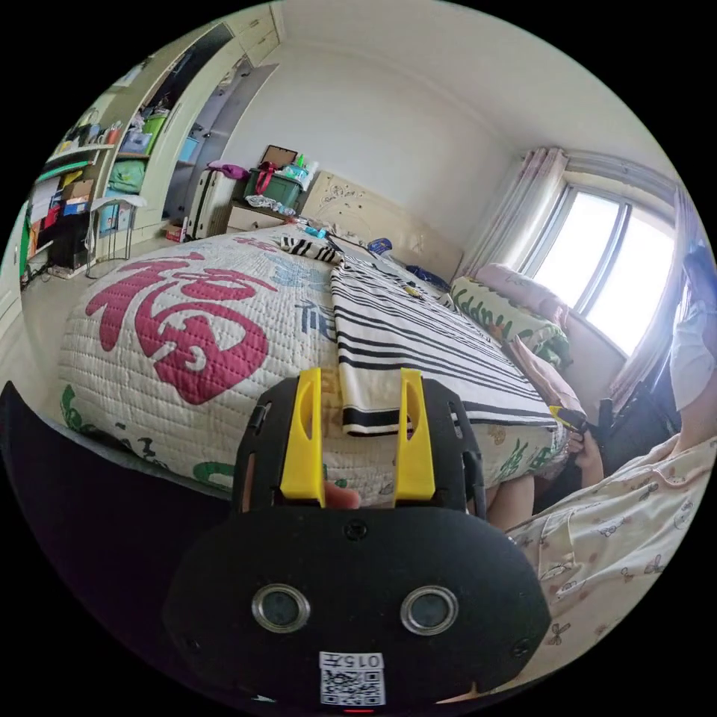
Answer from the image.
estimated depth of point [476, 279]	220.1 centimeters
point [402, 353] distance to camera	39.1 centimeters
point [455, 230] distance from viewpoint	299.0 centimeters
